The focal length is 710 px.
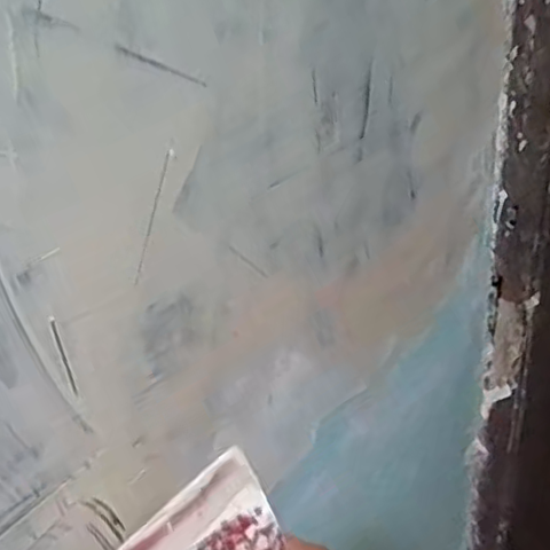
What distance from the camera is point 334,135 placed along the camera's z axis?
1.410 feet

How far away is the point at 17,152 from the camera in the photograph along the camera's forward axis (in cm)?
28.9

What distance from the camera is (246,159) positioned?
385 millimetres

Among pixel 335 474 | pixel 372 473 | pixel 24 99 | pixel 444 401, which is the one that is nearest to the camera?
pixel 24 99

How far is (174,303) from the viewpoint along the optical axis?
15.31 inches

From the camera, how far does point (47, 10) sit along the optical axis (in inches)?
10.86

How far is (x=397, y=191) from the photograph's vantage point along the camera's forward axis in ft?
1.675

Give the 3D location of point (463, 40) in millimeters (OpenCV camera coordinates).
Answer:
(136, -169, 497)

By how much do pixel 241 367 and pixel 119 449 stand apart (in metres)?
0.093

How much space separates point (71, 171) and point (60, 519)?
19.4 cm

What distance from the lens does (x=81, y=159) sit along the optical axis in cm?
31.2

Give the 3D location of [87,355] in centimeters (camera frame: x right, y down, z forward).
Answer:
(-9.2, 4.0, 36.0)

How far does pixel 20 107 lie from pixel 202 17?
9.6 cm

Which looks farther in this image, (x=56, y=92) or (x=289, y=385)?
(x=289, y=385)

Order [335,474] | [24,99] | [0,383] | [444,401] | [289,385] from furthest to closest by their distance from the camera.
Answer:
[444,401]
[335,474]
[289,385]
[0,383]
[24,99]

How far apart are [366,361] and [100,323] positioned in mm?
287

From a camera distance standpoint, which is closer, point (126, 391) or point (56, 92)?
point (56, 92)

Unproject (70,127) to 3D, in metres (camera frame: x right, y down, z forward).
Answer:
(-0.085, -0.061, 0.302)

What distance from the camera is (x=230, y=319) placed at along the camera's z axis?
43.2cm

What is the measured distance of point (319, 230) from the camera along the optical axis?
1.515 feet

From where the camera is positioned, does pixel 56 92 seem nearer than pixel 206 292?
Yes

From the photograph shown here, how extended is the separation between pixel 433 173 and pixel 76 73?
314 mm

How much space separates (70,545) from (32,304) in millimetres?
157
